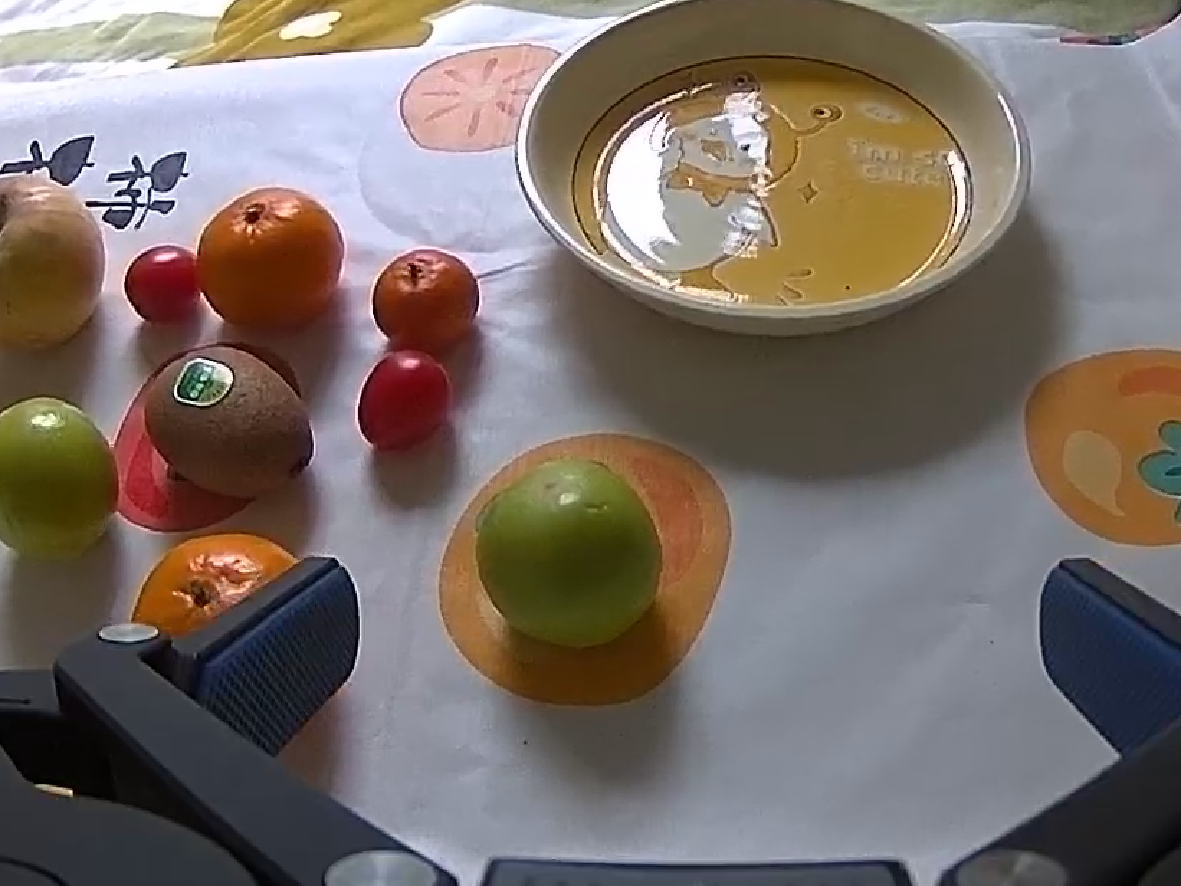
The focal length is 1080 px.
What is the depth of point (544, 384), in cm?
37.8
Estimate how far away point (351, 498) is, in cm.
34.8
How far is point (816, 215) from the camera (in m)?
0.421
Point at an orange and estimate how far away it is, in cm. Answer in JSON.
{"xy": [274, 245], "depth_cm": 37.5}
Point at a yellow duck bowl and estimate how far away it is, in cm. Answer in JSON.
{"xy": [761, 160], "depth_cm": 44.3}
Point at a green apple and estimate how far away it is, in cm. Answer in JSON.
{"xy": [570, 550], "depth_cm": 29.0}
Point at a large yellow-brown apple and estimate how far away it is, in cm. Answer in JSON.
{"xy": [26, 245], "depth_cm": 35.6}
